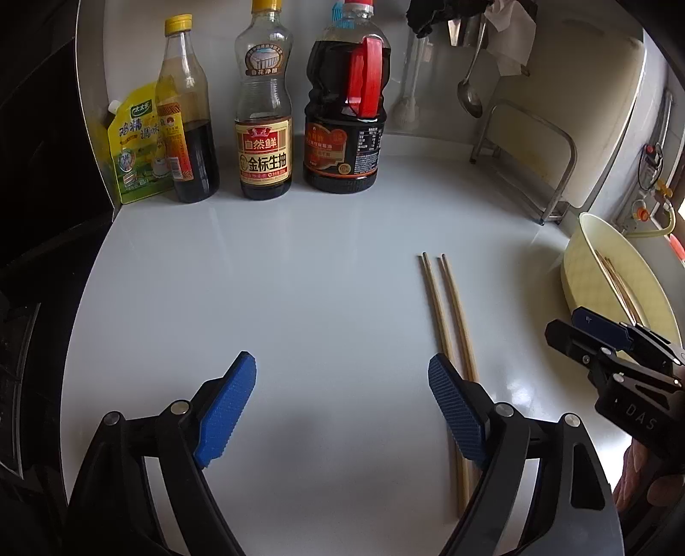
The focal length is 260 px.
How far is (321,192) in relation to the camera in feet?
1.053

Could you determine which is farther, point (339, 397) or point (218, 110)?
point (218, 110)

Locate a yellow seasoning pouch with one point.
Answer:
(135,146)

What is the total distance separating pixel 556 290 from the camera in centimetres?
25.4

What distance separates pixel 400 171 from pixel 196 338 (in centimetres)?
36.8

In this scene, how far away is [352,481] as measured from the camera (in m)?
0.130

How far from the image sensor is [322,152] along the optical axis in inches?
11.07

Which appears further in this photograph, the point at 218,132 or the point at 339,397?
the point at 218,132

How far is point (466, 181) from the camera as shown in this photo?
400 mm

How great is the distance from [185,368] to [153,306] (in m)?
0.075

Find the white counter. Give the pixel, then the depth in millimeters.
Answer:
(300, 278), 228 millimeters

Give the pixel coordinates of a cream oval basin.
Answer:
[600, 274]

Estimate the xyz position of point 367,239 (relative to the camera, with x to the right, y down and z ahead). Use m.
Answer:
(0.026, -0.048, 0.269)

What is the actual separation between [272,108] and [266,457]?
31.0 centimetres

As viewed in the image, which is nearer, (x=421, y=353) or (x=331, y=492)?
(x=331, y=492)

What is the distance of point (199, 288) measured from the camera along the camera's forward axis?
21.0 cm

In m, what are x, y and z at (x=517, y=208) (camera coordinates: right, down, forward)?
(0.306, -0.135, 0.371)

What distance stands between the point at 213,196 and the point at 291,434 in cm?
29.6

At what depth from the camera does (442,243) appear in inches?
10.95

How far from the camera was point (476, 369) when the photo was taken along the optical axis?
7.24 inches

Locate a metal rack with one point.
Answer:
(573, 158)
